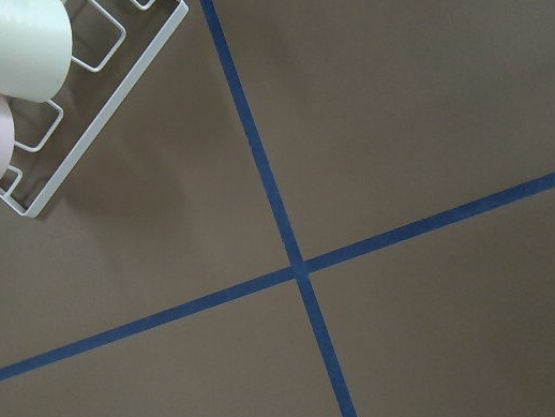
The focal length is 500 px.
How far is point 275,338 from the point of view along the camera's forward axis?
0.37 metres

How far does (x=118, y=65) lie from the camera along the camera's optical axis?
1.390 ft

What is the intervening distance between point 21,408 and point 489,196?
0.41 metres

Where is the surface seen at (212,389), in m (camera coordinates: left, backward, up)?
(0.049, -0.373, -0.138)

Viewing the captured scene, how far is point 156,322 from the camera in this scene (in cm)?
39.0

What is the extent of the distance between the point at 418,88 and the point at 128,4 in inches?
9.91

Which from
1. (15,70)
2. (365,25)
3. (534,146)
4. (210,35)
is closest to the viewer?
(15,70)

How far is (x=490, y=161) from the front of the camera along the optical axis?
35.6 centimetres

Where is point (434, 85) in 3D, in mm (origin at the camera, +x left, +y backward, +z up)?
(-114, -371, 90)

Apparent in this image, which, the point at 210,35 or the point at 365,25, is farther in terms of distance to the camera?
the point at 210,35

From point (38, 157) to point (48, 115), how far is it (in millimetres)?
37

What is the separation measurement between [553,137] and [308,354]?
228mm

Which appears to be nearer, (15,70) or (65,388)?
(15,70)

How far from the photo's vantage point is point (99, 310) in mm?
401

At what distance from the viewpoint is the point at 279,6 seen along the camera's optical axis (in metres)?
0.41

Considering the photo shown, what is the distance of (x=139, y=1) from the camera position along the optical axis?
42.5 centimetres

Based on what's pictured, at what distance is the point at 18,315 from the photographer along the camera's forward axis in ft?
1.36

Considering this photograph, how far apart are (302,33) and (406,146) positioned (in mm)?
121

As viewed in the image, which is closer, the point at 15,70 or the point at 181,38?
the point at 15,70

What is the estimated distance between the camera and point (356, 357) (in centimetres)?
35.5

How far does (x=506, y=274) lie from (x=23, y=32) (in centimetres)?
35.4

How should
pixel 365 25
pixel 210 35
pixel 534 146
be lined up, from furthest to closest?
pixel 210 35 → pixel 365 25 → pixel 534 146

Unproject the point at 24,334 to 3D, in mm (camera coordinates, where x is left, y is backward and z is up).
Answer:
(215, -412, -107)
